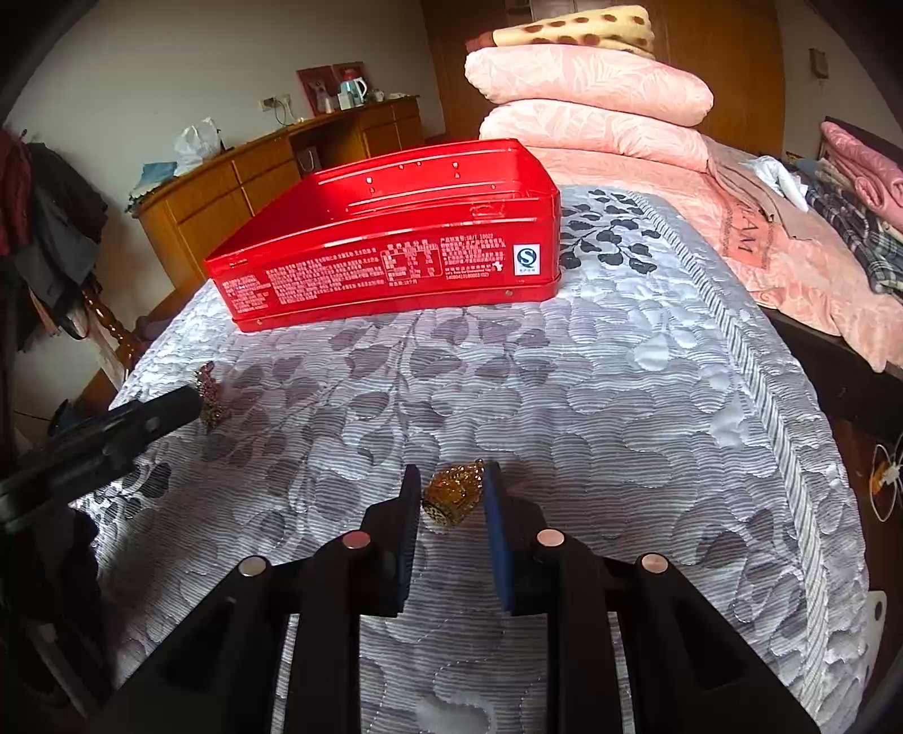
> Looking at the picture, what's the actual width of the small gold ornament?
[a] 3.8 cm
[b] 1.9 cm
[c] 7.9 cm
b
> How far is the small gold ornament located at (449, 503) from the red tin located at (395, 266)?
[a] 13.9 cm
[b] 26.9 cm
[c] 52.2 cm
a
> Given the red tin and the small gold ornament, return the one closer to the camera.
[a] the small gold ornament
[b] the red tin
a
